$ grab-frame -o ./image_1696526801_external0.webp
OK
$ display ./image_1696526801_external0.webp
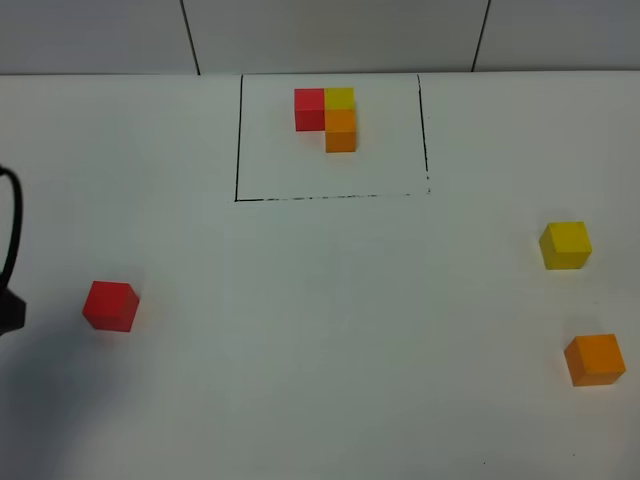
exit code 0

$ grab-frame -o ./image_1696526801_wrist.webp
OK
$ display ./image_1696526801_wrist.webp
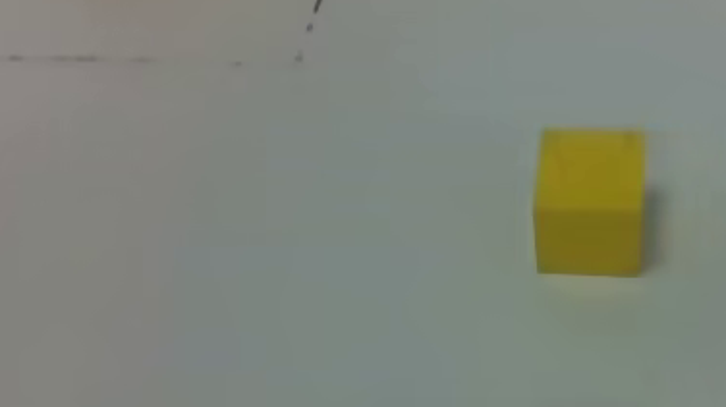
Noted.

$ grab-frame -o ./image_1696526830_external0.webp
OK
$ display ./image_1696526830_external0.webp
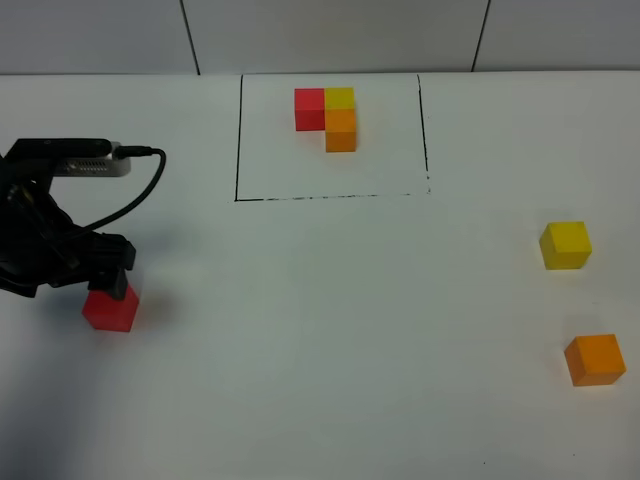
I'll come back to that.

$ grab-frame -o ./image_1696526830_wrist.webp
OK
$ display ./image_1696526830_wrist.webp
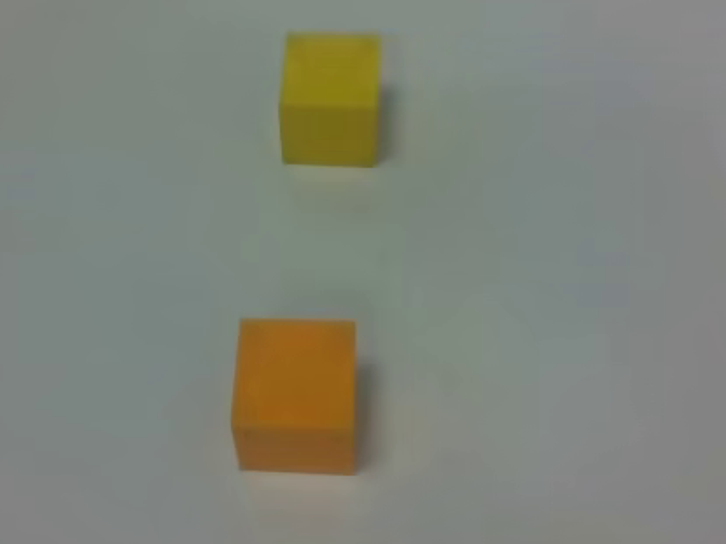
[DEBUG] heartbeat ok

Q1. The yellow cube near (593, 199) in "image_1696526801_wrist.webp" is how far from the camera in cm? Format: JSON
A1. {"value_cm": 42.3}

